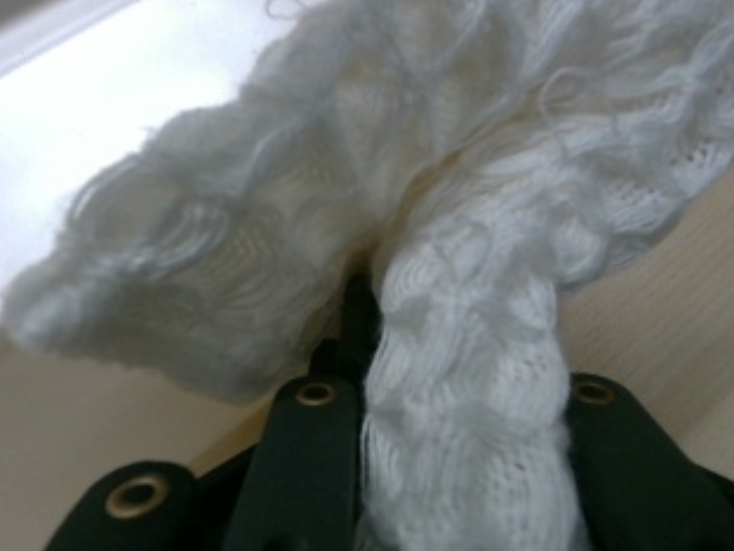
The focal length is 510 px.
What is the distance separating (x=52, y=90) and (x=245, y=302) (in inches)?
7.94

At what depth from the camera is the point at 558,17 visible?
75mm

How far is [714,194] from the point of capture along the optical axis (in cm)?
15.1

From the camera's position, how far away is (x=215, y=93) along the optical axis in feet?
0.69

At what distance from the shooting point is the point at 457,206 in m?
0.08

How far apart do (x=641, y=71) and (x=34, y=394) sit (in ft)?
0.59

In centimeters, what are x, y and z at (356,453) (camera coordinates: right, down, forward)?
(-0.1, 2.3, 6.5)

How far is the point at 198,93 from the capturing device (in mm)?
213

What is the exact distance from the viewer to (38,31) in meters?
0.24

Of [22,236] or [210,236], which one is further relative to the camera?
[22,236]

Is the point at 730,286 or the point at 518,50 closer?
the point at 518,50

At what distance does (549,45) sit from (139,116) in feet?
0.60

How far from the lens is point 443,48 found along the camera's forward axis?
7.6 cm

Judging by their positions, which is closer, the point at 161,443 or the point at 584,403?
the point at 584,403

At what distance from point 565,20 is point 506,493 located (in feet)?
0.22

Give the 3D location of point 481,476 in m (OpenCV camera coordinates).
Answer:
(0.014, 0.024, 0.061)

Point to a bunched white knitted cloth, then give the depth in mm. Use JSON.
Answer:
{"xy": [436, 215], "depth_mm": 80}

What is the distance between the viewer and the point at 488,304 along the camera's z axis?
0.238 feet
